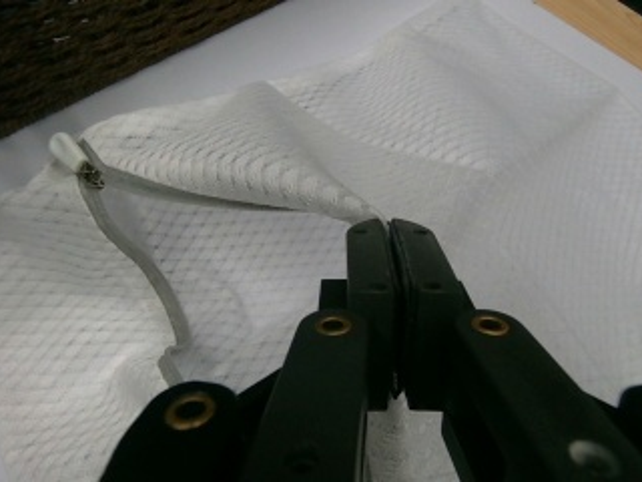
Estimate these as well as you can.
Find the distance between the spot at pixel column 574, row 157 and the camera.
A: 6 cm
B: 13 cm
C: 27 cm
C
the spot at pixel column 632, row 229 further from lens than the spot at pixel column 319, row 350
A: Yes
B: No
A
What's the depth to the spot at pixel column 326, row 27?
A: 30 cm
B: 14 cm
A
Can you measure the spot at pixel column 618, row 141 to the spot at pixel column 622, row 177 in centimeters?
3 cm
